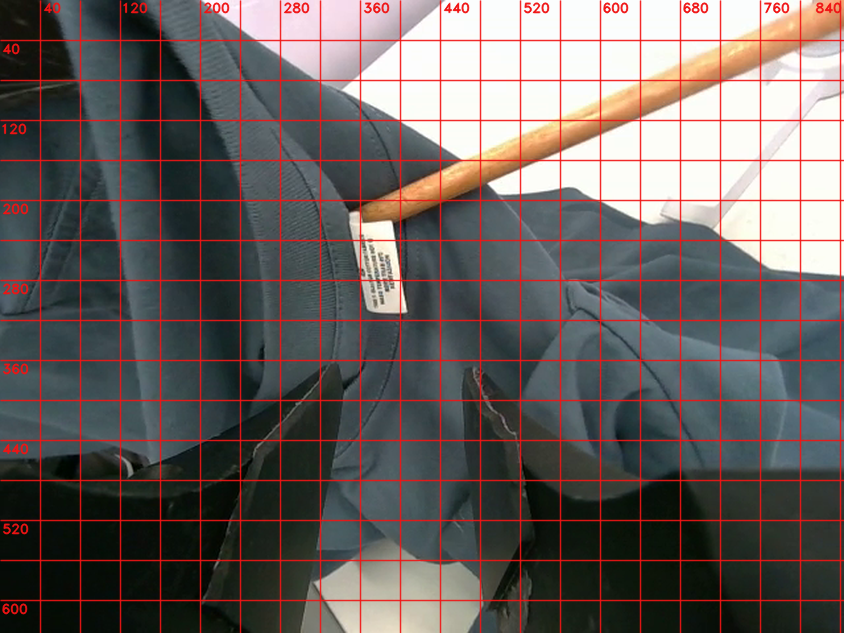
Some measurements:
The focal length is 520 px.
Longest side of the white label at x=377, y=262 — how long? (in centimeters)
2.9 centimeters
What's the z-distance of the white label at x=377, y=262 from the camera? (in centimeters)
15.5 centimeters
